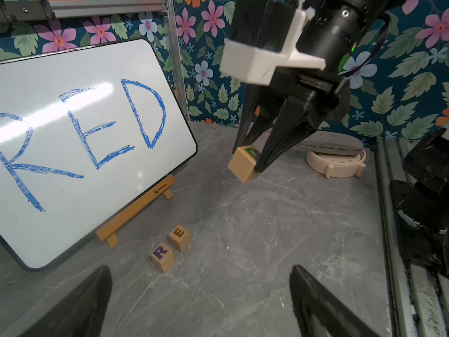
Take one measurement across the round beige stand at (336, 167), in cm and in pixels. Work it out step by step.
Actual size: about 5.6 cm
Opposite edges: (336, 155), (336, 177)
Size in the image = 177 - 155 = 22 px
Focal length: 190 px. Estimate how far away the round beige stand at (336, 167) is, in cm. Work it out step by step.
Depth = focal length * actual size / size in the image = 190 * 5.6 / 22 = 48.4 cm
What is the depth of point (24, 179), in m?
0.306
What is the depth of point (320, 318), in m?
0.071
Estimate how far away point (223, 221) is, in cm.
41.8
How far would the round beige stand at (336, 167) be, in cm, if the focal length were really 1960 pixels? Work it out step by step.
Depth = focal length * actual size / size in the image = 1960 * 5.6 / 22 = 498.9 cm
